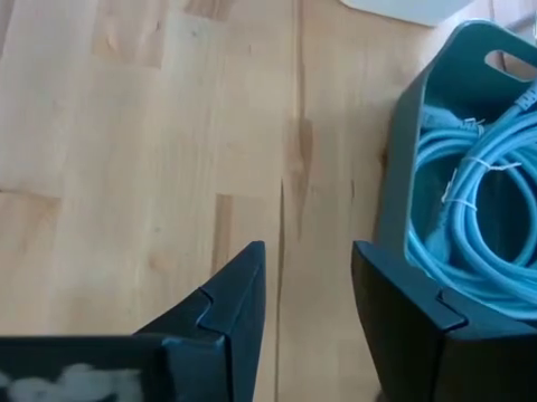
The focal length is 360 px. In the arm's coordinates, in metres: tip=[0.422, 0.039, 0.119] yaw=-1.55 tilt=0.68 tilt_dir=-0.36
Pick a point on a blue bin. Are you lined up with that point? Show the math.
Blue bin: pixel (508, 191)
Going straight down, the gripper lands at: (240, 279)
Gap right in the image ≈ 0.209 m
Gap up in the image ≈ 0.070 m
Image right, in the arm's axes = (cos(yaw), sin(yaw)) = (cos(-1.55), sin(-1.55)) = (0.021, -1.000)
Image up, in the arm's axes = (-sin(yaw), cos(yaw)) = (1.000, 0.021)
Move = gap right × image right + gap up × image up = 0.209 × (0.021, -1.000) + 0.070 × (1.000, 0.021) = (0.074, -0.208) m
Target = tip + move = (0.422, 0.039) + (0.074, -0.208) = (0.496, -0.169) m
Distance to move = √(0.074² + (-0.208)²) = 0.221 m
Lined up (within 0.02 m)? 0.221 ≥ 0.02, so no
